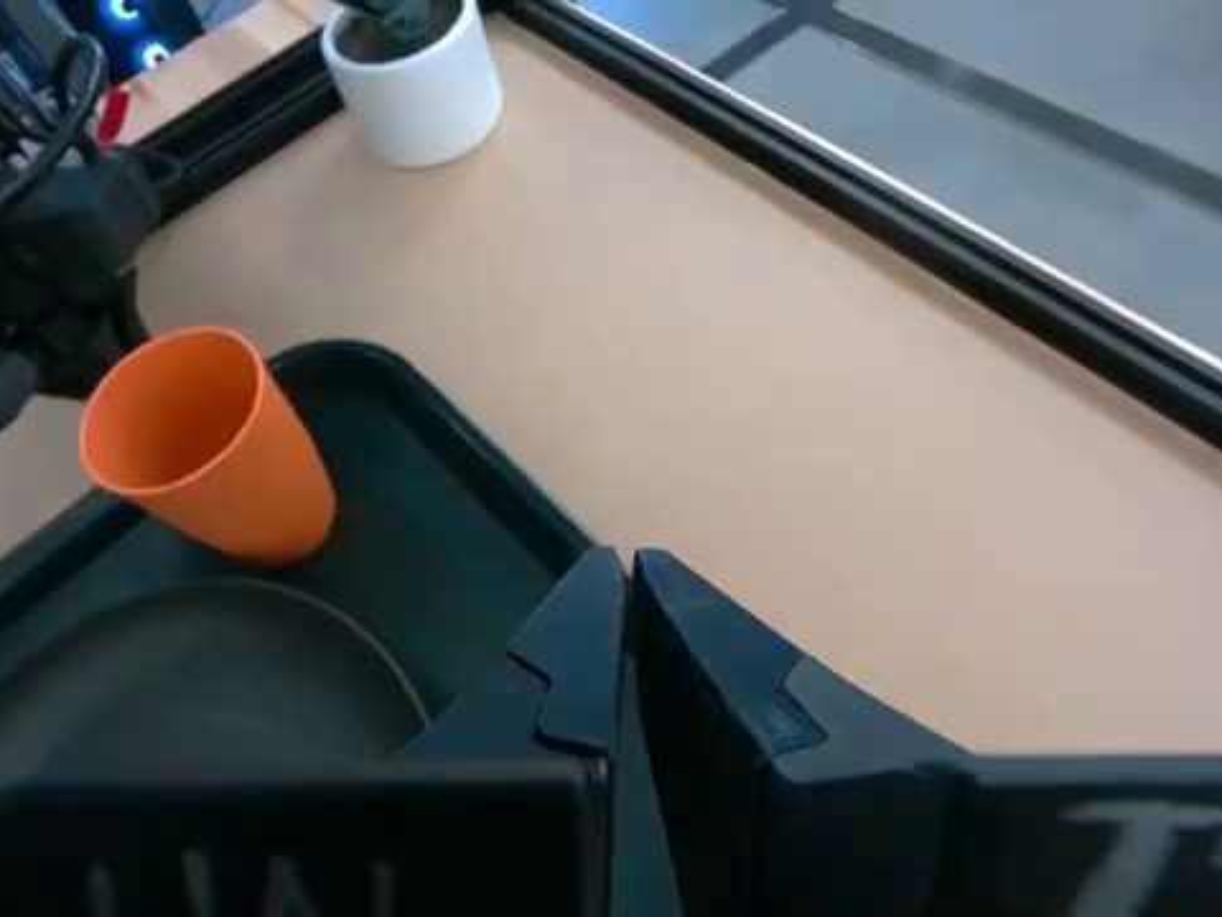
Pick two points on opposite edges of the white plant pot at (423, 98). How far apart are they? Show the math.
True size ≈ 9.9 cm
Edge pixels: (344, 99), (488, 59)
Apparent size = √((488 - 344)² + (99 - 59)²) = 149 px
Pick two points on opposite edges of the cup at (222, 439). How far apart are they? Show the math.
True size ≈ 11.6 cm
Edge pixels: (109, 376), (335, 503)
Apparent size = √((335 - 109)² + (503 - 376)²) = 259 px
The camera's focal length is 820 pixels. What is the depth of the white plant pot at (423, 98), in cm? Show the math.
Depth = focal length × true size / apparent size = 820 × 9.9 / 149 = 54.5 cm
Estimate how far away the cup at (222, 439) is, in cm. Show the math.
Depth = focal length × true size / apparent size = 820 × 11.6 / 259 = 36.7 cm
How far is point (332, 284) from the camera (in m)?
0.536
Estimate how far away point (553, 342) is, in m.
0.465
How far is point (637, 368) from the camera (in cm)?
44.2
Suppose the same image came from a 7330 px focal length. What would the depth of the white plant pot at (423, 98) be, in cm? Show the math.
Depth = focal length × true size / apparent size = 7330 × 9.9 / 149 = 487.0 cm
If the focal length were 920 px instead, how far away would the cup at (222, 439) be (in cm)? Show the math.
Depth = focal length × true size / apparent size = 920 × 11.6 / 259 = 41.2 cm
